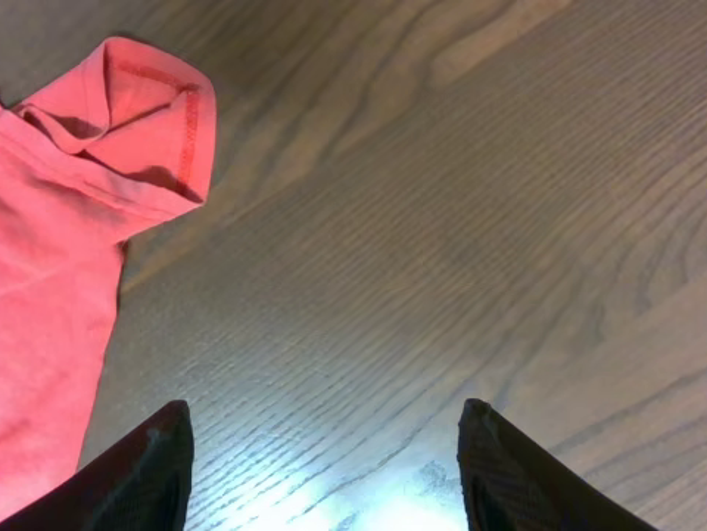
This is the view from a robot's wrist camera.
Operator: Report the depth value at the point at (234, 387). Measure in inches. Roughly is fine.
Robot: 11 in.
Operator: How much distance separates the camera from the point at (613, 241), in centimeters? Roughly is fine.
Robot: 29 cm.
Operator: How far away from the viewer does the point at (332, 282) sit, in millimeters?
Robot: 275 mm.
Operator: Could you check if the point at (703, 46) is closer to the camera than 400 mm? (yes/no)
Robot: Yes.
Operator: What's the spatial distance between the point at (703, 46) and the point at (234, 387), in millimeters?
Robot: 344 mm.
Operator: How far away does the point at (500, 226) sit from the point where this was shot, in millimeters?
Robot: 285 mm.
